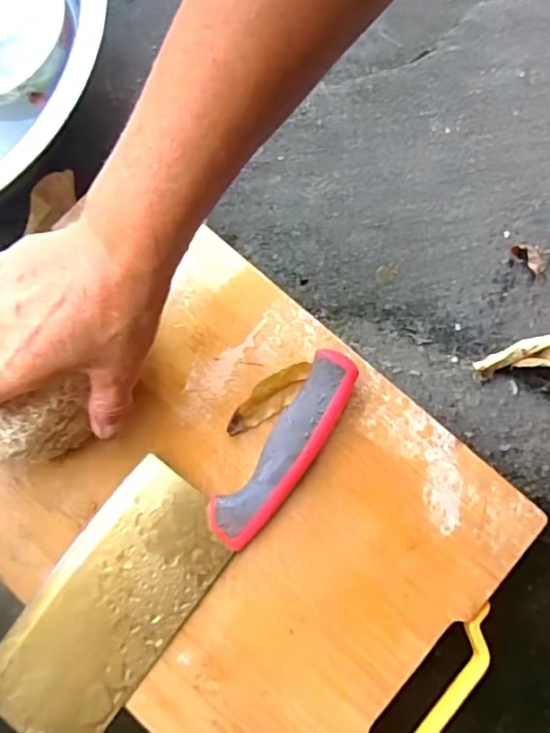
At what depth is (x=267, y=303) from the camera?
0.40m

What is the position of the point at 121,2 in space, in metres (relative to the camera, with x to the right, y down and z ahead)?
(-0.135, -0.321, 0.475)

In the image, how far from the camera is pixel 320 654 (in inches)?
14.39

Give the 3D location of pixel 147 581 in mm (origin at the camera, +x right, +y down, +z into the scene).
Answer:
(-80, 133, 362)

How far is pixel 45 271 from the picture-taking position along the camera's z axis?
263 mm

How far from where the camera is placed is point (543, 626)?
1.355 ft

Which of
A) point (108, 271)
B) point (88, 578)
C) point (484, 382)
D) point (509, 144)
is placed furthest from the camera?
point (509, 144)

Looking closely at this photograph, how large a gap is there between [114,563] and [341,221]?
0.984ft

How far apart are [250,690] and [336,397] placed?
18.7cm

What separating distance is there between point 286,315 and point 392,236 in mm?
126

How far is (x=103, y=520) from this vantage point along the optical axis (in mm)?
364

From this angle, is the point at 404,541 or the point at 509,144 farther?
the point at 509,144

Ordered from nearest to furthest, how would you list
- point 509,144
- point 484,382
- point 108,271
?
point 108,271 < point 484,382 < point 509,144

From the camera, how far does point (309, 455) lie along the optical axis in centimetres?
36.5

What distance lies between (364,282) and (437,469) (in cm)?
15.3

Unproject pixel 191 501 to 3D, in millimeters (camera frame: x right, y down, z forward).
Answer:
(-54, 85, 367)

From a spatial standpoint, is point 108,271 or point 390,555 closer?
point 108,271

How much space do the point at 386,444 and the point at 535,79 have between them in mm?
344

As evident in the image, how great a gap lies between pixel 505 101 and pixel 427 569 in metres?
0.38

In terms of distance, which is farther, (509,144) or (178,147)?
(509,144)

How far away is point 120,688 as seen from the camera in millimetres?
355

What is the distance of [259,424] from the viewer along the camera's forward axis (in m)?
0.38

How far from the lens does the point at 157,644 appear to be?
1.173ft
